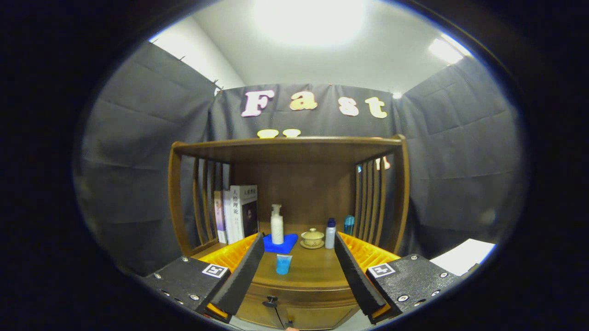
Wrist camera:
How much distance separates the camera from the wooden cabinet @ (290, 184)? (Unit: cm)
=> 61.3 centimeters.
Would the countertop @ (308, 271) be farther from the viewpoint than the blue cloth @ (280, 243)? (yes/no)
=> No.
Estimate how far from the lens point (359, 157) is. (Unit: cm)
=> 42.6 centimeters.
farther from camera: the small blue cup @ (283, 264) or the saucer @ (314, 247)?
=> The saucer.
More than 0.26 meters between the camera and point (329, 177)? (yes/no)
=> Yes.
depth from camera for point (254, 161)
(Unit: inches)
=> 21.7 inches.
